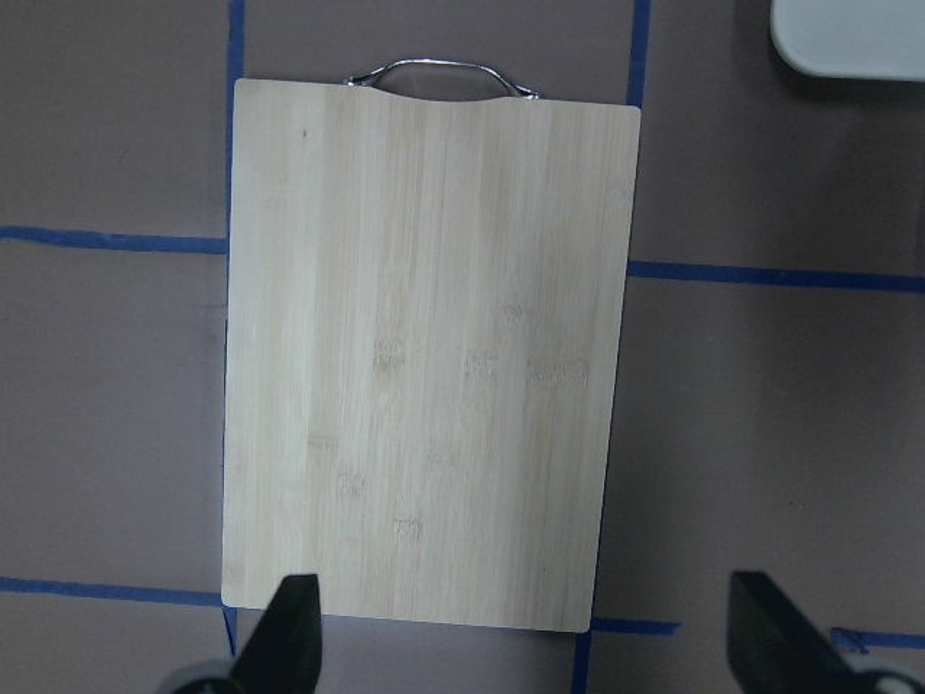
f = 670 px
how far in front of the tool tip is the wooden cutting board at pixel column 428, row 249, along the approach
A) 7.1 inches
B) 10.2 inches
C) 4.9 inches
B) 10.2 inches
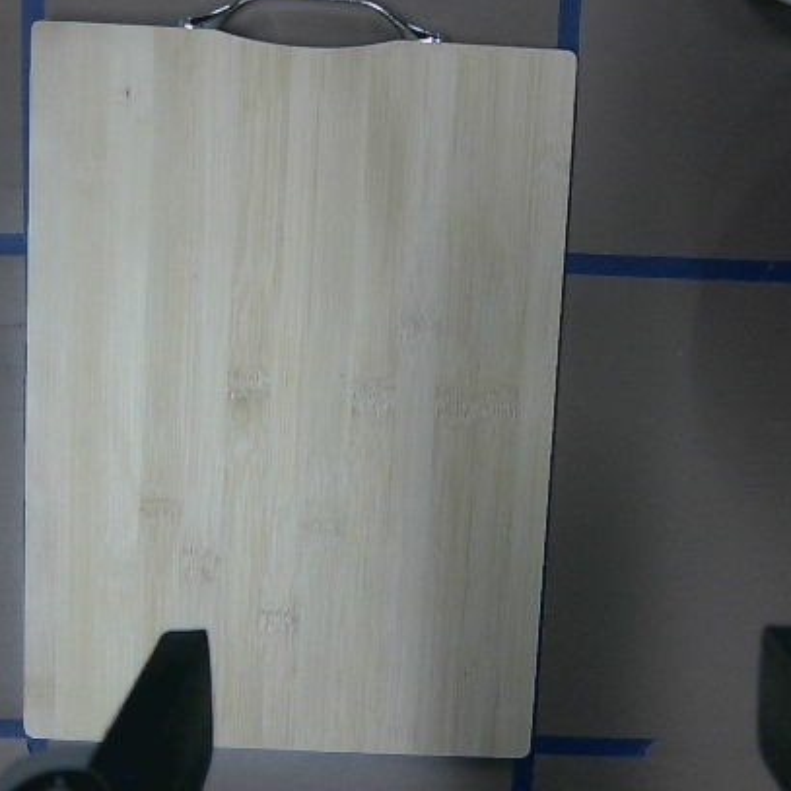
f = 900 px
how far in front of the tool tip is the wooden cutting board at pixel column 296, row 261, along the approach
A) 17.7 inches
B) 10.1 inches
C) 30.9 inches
B) 10.1 inches
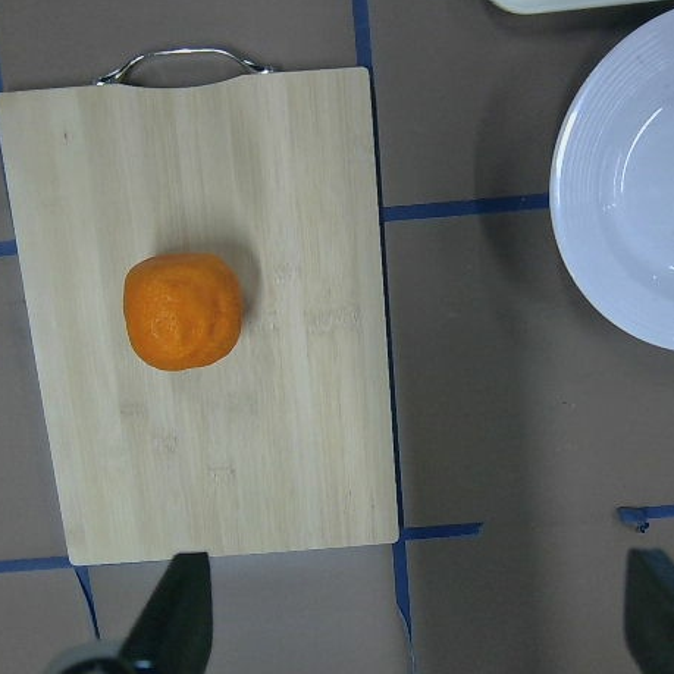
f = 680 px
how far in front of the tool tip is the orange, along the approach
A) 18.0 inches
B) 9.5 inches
B) 9.5 inches
